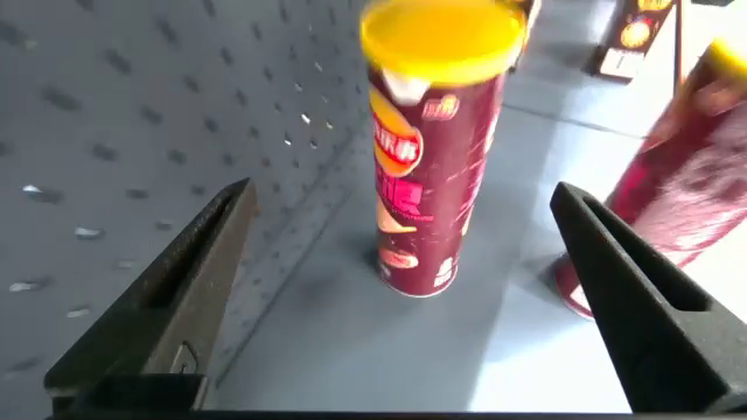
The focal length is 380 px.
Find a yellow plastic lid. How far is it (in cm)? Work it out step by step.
Position in the image: (441, 41)
Opposite edges: (362, 42), (521, 42)
Size in the image = 521 - 362 = 159 px
True size ≈ 6.2 cm
Depth = focal length * true size / size in the image = 380 * 6.2 / 159 = 14.8 cm
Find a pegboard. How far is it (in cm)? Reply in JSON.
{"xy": [175, 97], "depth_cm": 16.5}
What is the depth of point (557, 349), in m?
0.269
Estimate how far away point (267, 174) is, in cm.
24.3
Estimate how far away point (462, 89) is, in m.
0.150
